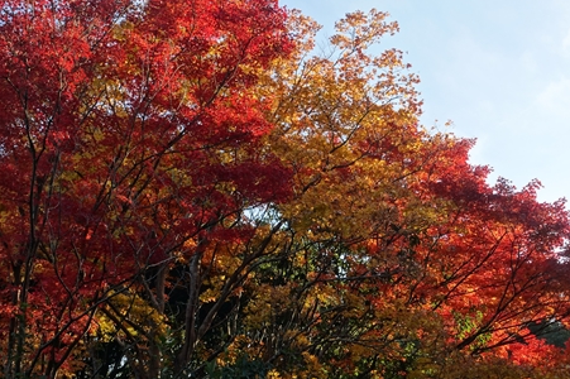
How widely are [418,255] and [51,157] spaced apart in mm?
6240

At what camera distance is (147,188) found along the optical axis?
384 inches

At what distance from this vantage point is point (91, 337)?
12.0 metres

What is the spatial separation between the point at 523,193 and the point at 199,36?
595cm

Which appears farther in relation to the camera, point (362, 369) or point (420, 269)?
point (362, 369)

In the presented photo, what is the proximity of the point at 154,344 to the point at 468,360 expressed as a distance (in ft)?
15.3

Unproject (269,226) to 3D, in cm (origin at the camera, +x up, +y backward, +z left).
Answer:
(-61, -1059, 24)

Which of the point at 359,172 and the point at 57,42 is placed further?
the point at 359,172

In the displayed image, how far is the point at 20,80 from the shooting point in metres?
7.60

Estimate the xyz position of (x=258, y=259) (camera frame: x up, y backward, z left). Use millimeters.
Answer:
(-1229, -11397, 461)

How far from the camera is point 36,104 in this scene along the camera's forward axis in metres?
7.88

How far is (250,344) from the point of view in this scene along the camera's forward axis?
1132 cm

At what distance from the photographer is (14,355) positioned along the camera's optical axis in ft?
27.3

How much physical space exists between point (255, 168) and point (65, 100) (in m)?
2.53

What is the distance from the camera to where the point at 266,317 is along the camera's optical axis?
408 inches

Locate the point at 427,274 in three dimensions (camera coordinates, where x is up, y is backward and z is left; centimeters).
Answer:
(-143, -1078, -239)

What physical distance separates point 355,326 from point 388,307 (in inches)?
78.4

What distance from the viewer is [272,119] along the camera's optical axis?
10037mm

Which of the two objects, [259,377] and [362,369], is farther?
[362,369]

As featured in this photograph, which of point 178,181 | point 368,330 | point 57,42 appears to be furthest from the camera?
point 368,330

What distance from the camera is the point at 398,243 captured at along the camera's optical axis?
10.9 m

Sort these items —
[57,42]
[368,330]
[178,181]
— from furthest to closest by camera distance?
[368,330] → [178,181] → [57,42]

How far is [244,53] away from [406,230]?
12.0ft
